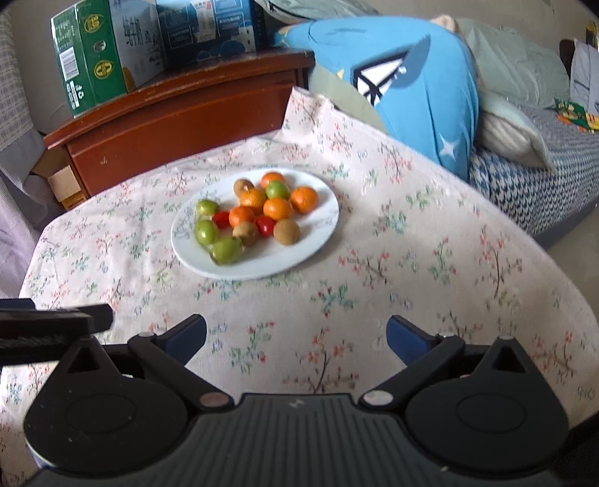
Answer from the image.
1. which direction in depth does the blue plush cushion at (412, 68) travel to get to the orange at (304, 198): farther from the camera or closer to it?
farther
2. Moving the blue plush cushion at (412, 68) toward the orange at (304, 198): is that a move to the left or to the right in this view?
left
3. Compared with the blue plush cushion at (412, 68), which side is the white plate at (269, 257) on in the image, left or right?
left
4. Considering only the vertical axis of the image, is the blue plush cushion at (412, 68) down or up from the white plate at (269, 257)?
up
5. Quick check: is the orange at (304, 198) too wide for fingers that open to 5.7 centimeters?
no
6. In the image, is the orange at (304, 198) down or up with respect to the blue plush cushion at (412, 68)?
down
